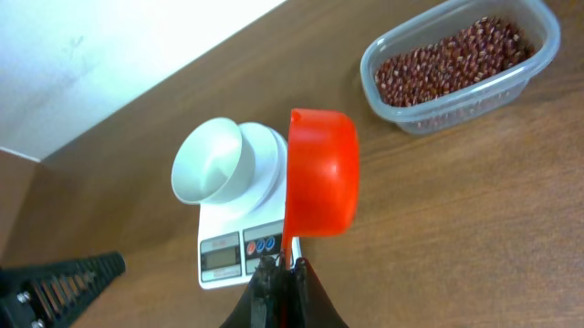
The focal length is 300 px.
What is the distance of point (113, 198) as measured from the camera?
0.620 m

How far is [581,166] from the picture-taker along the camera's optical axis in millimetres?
254

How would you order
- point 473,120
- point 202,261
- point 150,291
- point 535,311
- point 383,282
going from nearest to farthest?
point 535,311 < point 383,282 < point 473,120 < point 202,261 < point 150,291

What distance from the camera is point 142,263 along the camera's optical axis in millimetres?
488

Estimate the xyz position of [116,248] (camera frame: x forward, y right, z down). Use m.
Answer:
(0.543, -0.319, 0.157)

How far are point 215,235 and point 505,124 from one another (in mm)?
363

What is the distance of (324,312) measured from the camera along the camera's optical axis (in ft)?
0.199

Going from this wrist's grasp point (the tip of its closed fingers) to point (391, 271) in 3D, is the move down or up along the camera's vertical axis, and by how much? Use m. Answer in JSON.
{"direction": "down", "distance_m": 0.073}

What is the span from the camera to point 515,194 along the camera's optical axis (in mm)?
269

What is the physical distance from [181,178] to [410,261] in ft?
0.986

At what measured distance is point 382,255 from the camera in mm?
306

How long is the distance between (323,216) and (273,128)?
1.254ft

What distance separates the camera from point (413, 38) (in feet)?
1.068

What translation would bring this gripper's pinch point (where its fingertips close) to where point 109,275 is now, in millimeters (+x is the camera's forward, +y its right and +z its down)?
(138, -142, 54)

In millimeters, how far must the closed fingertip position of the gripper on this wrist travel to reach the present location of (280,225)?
267

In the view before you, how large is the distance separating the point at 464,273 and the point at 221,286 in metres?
0.275

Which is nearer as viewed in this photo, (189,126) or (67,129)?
(189,126)

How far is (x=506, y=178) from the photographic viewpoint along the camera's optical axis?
278 mm

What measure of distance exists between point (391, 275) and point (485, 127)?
183 millimetres

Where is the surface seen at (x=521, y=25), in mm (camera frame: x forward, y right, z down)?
(274, 217, -130)

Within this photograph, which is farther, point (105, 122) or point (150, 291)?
point (105, 122)

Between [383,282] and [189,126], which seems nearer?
[383,282]

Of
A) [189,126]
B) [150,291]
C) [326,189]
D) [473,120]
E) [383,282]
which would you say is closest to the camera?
[326,189]

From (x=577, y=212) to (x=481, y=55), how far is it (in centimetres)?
16.3

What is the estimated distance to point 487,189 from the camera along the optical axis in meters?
0.282

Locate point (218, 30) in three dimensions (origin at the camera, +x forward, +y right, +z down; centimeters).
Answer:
(63.9, -15.4, -28.9)

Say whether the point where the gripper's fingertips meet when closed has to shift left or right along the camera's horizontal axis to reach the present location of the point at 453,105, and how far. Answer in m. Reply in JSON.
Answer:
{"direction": "right", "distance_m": 0.147}
